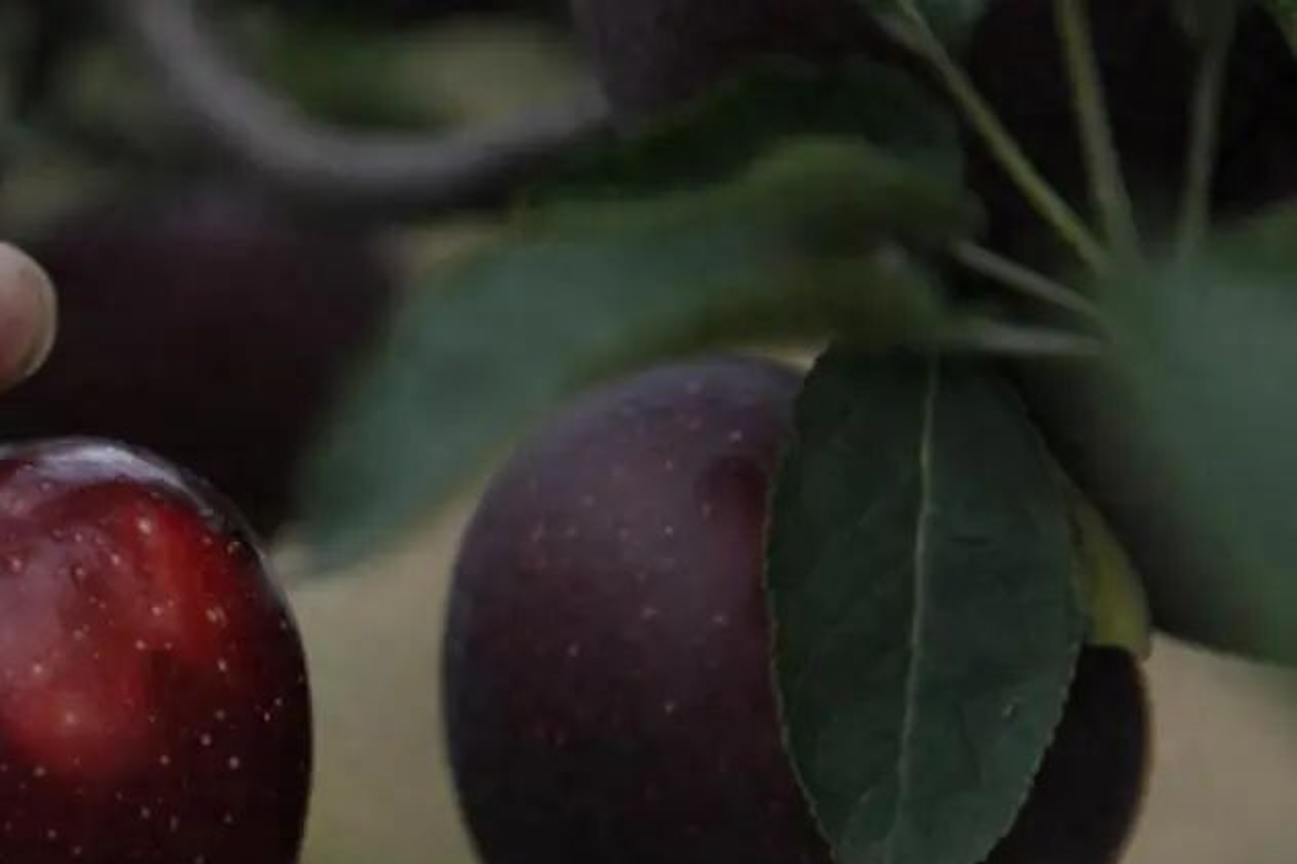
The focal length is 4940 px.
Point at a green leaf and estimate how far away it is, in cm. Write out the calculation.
Location: (620, 319)
Endpoints: (315, 452), (945, 179)
Apparent span = √((945 - 315)² + (452 - 179)²) = 687 px
True span ≈ 6.3 cm
Distance from the camera = focal length × true span / apparent span = 4940 × 6.3 / 687 = 45.3 cm
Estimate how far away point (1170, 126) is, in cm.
54.0
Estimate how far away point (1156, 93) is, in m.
0.540
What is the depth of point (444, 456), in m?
0.435
